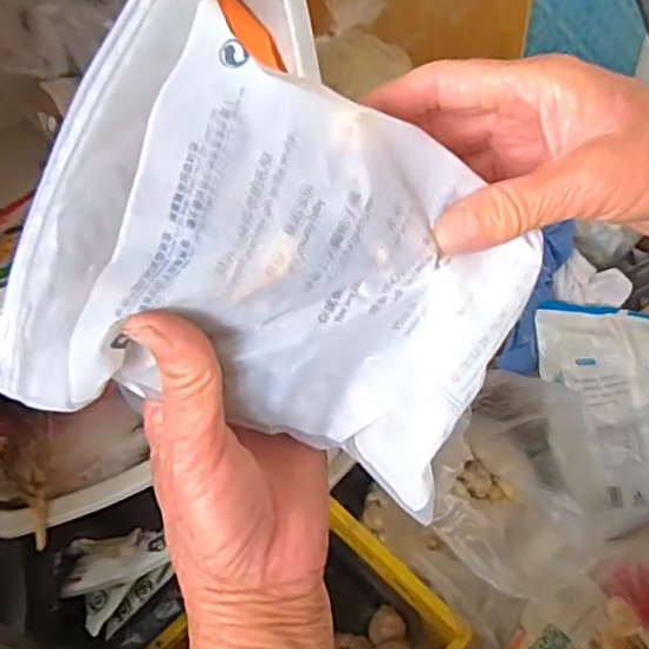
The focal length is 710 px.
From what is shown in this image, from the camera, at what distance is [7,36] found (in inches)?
22.57

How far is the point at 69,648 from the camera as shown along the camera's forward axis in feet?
2.061

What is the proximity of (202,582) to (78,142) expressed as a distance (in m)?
0.166

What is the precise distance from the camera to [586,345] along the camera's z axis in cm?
79.1

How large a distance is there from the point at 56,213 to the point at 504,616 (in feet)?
1.978

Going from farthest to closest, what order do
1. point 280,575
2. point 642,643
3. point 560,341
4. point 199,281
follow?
1. point 560,341
2. point 642,643
3. point 280,575
4. point 199,281

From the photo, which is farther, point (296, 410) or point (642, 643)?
point (642, 643)

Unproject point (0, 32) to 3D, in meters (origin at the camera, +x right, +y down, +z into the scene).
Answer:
(-0.249, -0.226, 0.570)

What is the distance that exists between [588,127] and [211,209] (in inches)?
5.53

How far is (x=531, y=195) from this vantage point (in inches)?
9.91

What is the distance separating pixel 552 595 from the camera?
704mm

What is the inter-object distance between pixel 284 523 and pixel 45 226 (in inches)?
5.56

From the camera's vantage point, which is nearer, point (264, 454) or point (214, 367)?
point (214, 367)

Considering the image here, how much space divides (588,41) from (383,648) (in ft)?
2.904

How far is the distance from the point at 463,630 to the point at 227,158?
58.3 cm

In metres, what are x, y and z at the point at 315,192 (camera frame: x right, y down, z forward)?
(-0.003, -0.046, 0.248)

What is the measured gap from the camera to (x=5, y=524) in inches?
21.81

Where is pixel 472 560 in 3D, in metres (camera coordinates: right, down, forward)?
(0.119, 0.189, 0.560)

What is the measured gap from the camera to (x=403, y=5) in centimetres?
78.0

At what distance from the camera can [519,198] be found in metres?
0.253

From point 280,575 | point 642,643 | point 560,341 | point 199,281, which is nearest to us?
point 199,281

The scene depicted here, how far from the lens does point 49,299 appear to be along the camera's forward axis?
259 millimetres

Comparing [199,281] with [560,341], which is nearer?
[199,281]
